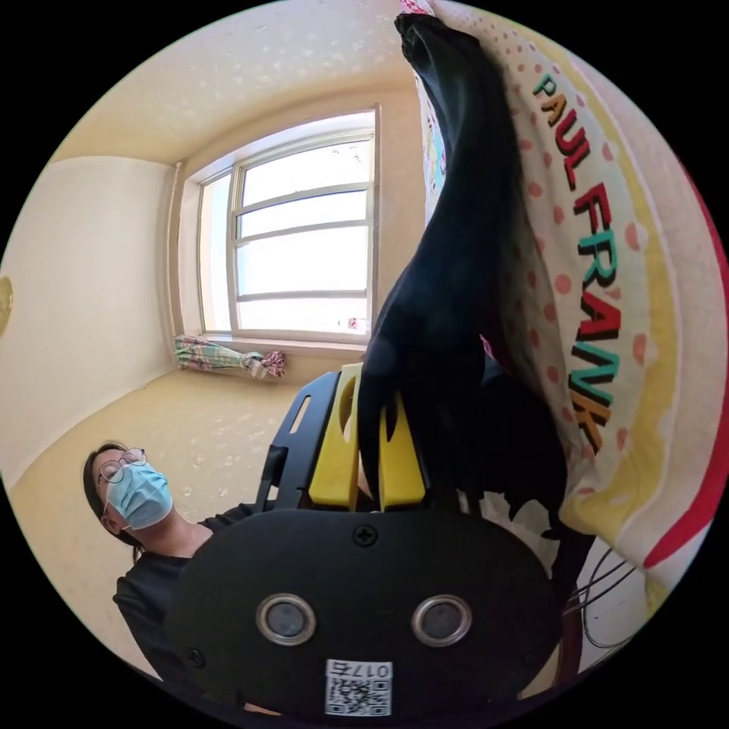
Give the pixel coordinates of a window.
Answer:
[303, 243]

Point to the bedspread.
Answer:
(607,251)

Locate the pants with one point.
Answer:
[456,251]

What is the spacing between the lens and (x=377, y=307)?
4.949 ft

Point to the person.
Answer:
[143, 516]
